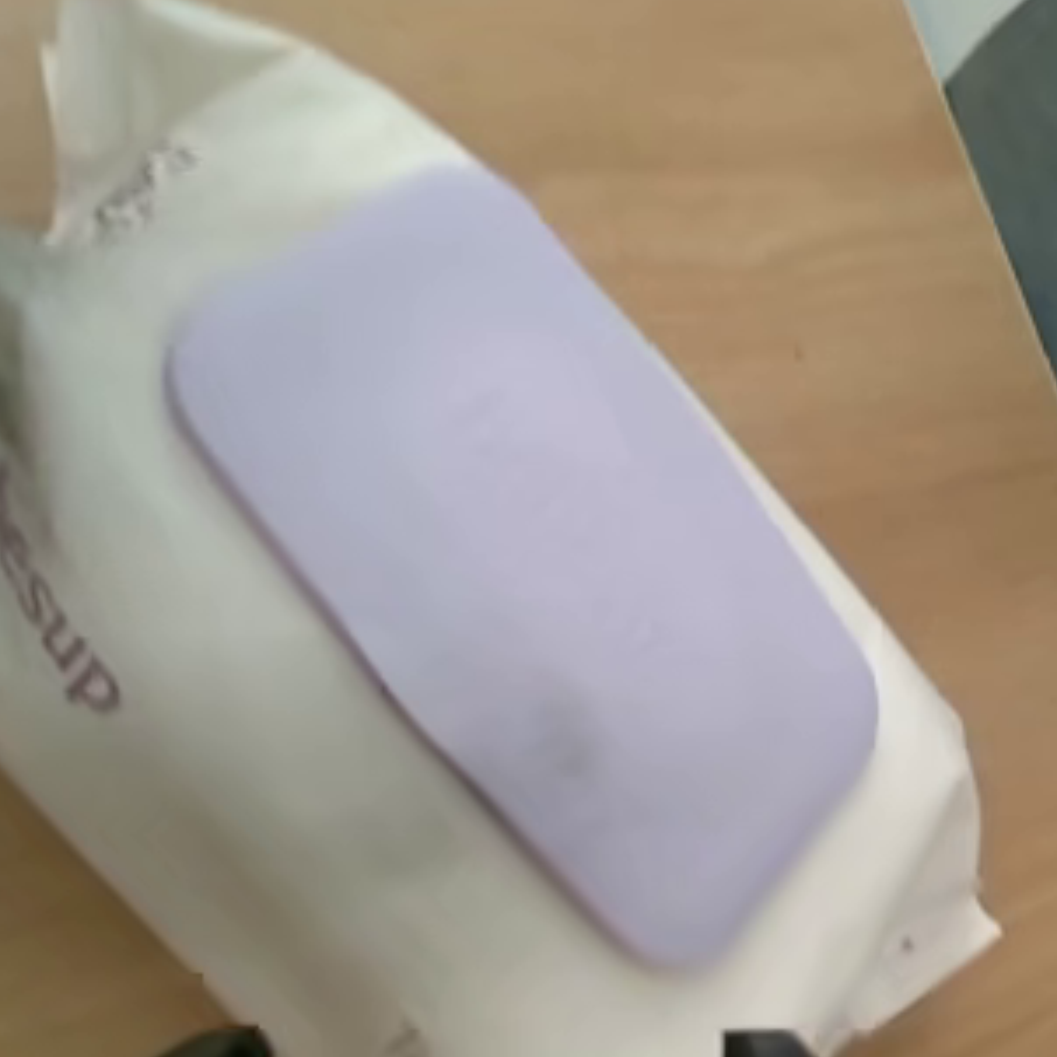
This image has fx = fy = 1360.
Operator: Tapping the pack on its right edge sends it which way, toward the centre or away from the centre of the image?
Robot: away from the centre
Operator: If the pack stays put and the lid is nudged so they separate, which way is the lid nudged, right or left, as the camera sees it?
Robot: right
